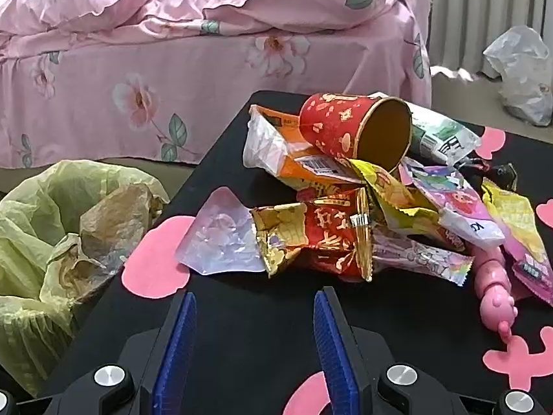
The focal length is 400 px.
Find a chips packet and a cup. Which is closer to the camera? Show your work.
Chips packet: pixel (532, 267), depth ≈ 24.9 cm
Cup: pixel (381, 138), depth ≈ 32.4 cm
Compare the depths: 24.9 < 32.4
Closer: chips packet
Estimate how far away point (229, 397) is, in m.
0.21
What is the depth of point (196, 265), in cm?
28.8
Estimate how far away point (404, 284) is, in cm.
27.5
